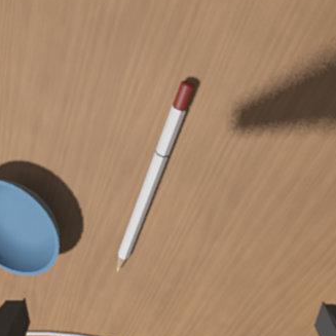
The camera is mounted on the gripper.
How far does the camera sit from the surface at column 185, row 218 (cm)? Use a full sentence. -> Relative to the camera, the surface at column 185, row 218 sits at a depth of 25.8 cm.
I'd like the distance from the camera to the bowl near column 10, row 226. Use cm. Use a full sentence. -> Measured from the camera, the bowl near column 10, row 226 is 30.0 cm away.
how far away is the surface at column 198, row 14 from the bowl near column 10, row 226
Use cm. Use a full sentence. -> The Euclidean distance from the bowl near column 10, row 226 to the surface at column 198, row 14 measures 20.6 cm.
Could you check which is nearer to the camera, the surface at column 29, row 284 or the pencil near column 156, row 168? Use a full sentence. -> Weighing the surface at column 29, row 284 against the pencil near column 156, row 168 for camera distance, the nearer is the pencil near column 156, row 168.
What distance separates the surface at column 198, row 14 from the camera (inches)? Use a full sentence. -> The surface at column 198, row 14 has a depth from the camera of 8.1 in.
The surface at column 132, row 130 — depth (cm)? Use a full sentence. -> The distance between the lens and the surface at column 132, row 130 is 24.3 cm.
